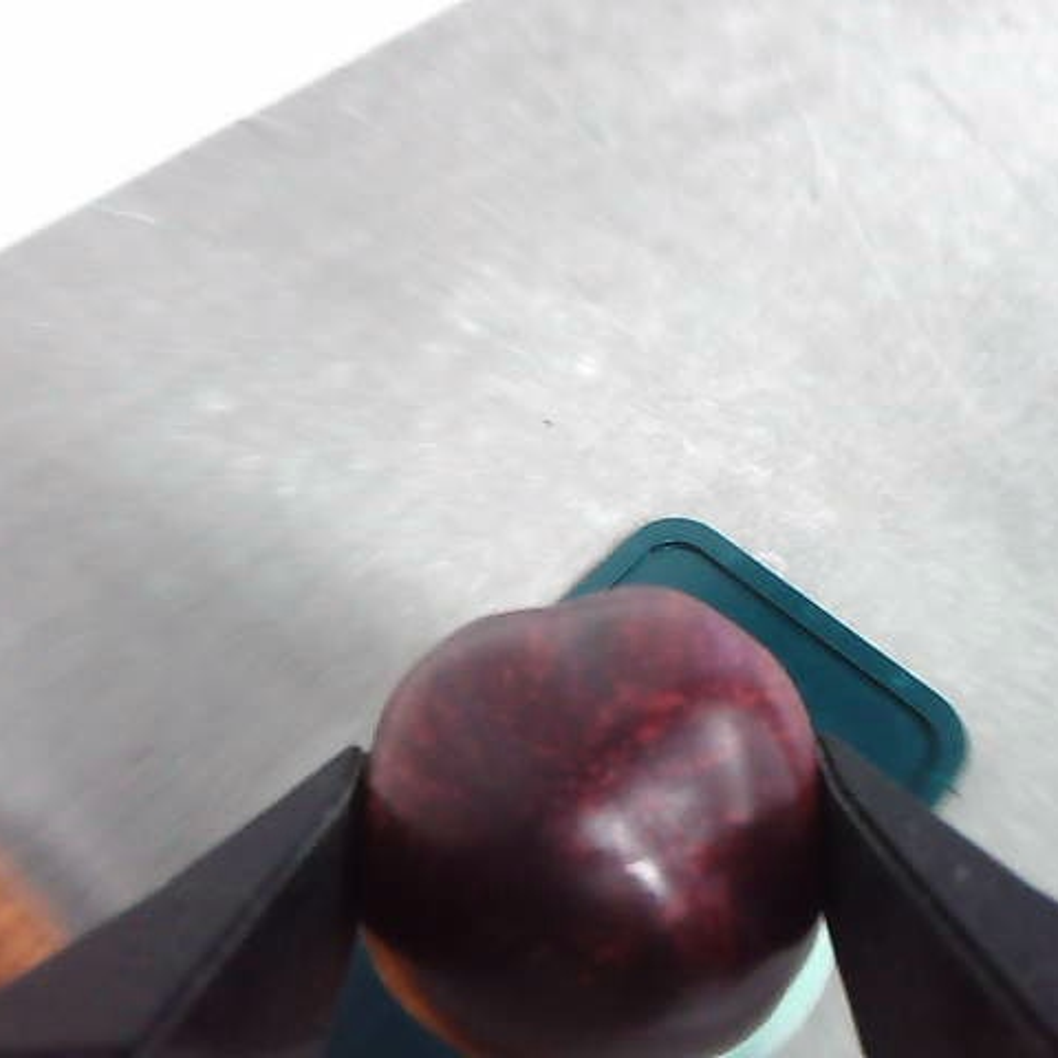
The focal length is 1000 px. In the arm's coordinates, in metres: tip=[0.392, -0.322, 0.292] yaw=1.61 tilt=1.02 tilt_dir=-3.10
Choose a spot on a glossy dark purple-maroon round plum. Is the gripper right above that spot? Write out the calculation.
Glossy dark purple-maroon round plum: pixel (594, 847)
Going straight down, the gripper lands at: (602, 771)
Gap right in the picture ≈ -0.001 m
Gap up in the picture ≈ -0.017 m
Picture right, in the arm's axes = (cos(yaw), sin(yaw)) = (cos(1.61), sin(1.61)) = (-0.039, 0.999)
Picture up, in the arm's axes = (-sin(yaw), cos(yaw)) = (-0.999, -0.039)
Move = gap right × picture right + gap up × picture up = -0.001 × (-0.039, 0.999) + (-0.017) × (-0.999, -0.039) = (0.017, 0.000) m
Target = tip + move = (0.392, -0.322) + (0.017, 0.000) = (0.409, -0.322) m
Length of the move = √(0.017² + 0.000²) = 0.017 m
Lined up (within 0.02 m)? 0.017 < 0.02, so yes
